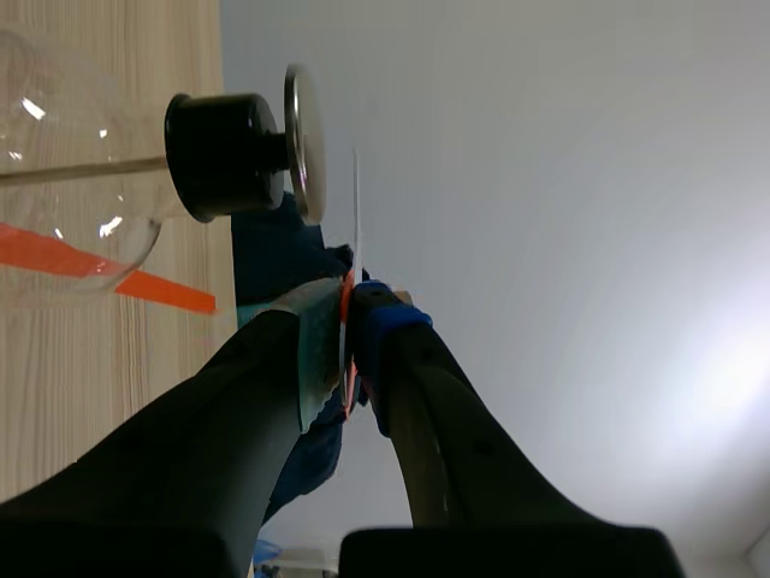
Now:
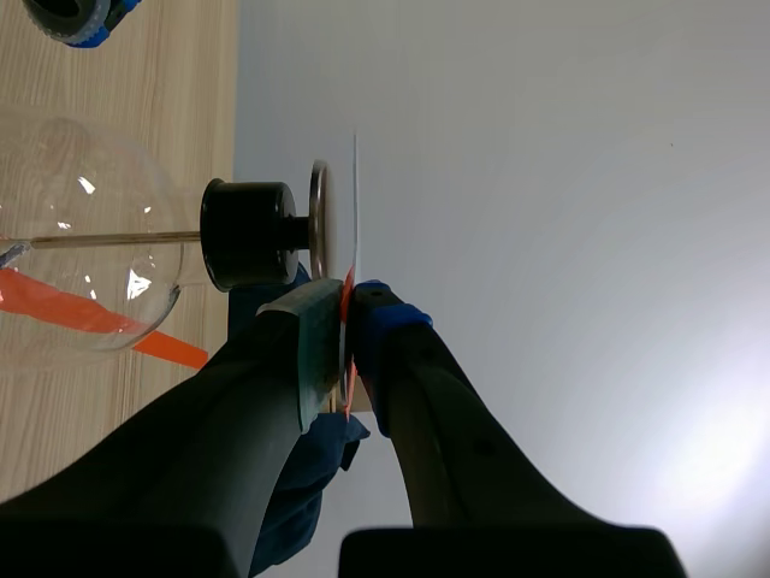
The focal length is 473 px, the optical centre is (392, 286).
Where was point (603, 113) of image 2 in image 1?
[620, 20]
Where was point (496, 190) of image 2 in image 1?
[505, 114]
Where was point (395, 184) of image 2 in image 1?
[398, 114]
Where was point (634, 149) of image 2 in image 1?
[654, 59]
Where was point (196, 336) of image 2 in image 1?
[201, 281]
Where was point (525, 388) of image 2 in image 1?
[540, 317]
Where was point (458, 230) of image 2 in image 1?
[467, 159]
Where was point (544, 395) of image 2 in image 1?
[559, 324]
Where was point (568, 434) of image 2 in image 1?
[584, 360]
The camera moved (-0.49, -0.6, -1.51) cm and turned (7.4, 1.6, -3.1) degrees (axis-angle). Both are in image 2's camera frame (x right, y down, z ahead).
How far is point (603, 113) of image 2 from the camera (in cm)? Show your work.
Same point in image 1: (620, 20)
Lens distortion: small
Without the rotation = (620, 20) rotated by (-7.4, -1.6, 3.1) degrees = (603, 109)
Disparity in y = 109 - 113 = -4 px, too small to triangulate
Depth ≈ 96.6 cm
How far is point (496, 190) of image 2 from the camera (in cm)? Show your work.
Same point in image 1: (505, 114)
Lens distortion: small
Without the rotation = (505, 114) rotated by (-7.4, -1.6, 3.1) degrees = (494, 187)
Disparity in y = 187 - 190 = -3 px, too small to triangulate
Depth ≈ 101.3 cm
